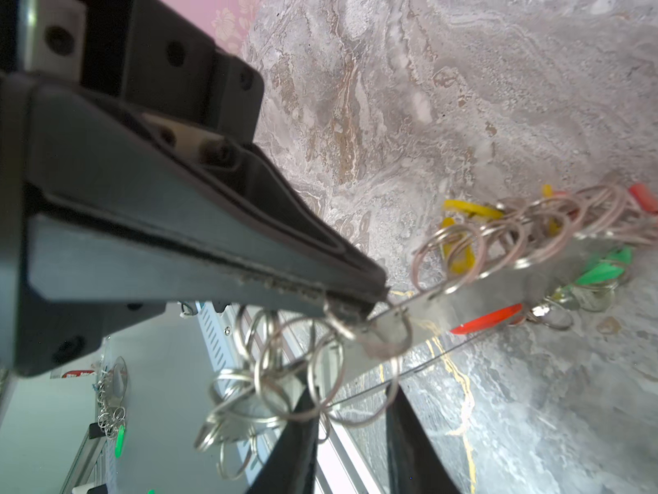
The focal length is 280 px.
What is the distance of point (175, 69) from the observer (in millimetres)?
92

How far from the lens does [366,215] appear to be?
0.242 metres

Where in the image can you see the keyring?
[522, 231]

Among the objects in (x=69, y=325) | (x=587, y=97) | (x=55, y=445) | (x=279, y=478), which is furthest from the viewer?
(x=55, y=445)

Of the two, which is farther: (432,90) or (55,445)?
(55,445)

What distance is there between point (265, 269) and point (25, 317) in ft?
0.203

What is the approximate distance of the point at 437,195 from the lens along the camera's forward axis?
0.650 ft

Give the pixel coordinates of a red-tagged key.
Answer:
[487,318]

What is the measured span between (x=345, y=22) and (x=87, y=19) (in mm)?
320

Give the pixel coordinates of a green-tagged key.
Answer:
[602,266]

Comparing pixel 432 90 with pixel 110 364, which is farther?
pixel 110 364

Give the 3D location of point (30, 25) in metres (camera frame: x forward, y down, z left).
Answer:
(0.067, -0.047, 0.067)

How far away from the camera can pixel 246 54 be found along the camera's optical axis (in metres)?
0.503

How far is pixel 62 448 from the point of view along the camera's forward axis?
0.615 meters

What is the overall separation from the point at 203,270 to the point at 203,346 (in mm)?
377

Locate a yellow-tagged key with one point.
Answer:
(462, 260)

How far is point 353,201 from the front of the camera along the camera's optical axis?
10.06 inches

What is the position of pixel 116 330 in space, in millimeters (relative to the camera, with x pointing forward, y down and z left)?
(101, 26, 71)

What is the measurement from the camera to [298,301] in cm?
6.7

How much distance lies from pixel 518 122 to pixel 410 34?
0.140 meters

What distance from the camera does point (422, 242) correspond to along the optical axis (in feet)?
0.657
